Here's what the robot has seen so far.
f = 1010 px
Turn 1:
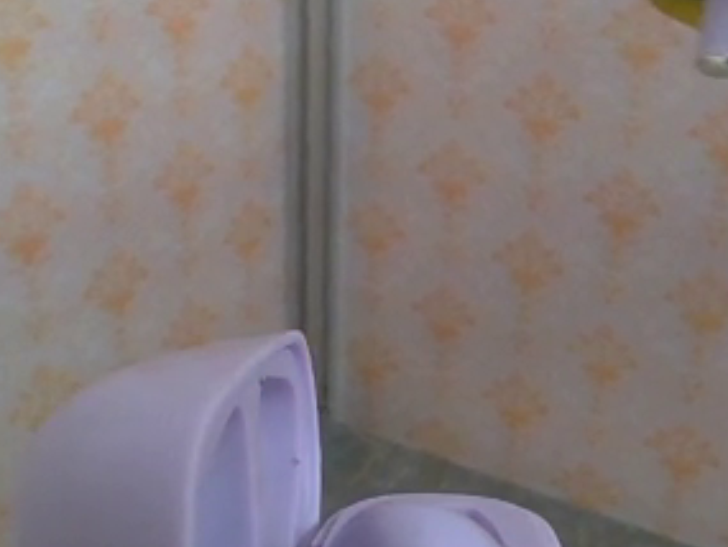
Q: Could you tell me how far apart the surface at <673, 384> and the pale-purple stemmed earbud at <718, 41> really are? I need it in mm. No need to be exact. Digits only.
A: 652
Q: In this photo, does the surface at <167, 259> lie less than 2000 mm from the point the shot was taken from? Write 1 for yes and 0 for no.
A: 1
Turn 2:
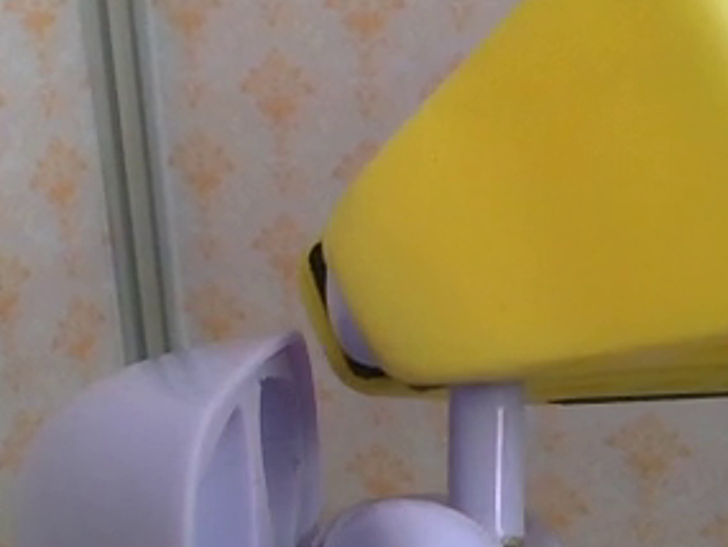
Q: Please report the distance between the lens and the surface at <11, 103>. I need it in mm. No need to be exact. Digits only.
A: 696
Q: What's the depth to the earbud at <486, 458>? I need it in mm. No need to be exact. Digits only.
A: 80
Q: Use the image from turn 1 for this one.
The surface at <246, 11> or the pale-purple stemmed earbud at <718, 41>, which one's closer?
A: pale-purple stemmed earbud at <718, 41>
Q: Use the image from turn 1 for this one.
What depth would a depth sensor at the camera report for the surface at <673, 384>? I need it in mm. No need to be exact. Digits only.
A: 746
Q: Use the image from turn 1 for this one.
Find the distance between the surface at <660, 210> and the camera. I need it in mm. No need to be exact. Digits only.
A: 712
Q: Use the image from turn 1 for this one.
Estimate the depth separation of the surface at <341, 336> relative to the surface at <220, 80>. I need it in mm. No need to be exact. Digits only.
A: 148
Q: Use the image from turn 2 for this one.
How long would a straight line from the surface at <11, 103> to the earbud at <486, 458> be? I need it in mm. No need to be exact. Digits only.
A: 678
